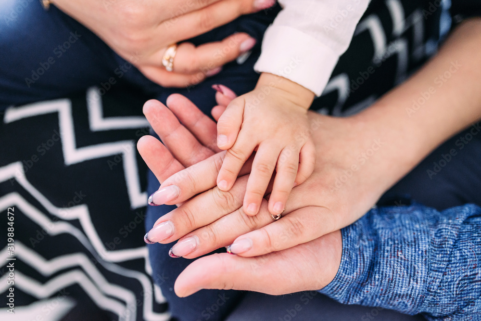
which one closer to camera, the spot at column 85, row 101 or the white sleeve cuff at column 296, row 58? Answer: the white sleeve cuff at column 296, row 58
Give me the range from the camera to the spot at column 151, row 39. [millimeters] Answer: 275 mm, roughly.
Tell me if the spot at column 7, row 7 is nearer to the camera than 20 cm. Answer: no
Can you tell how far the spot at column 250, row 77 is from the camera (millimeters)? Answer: The spot at column 250, row 77 sits about 301 mm away.
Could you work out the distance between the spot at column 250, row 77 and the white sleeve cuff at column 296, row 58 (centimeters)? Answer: Somewhere around 5.0 cm.
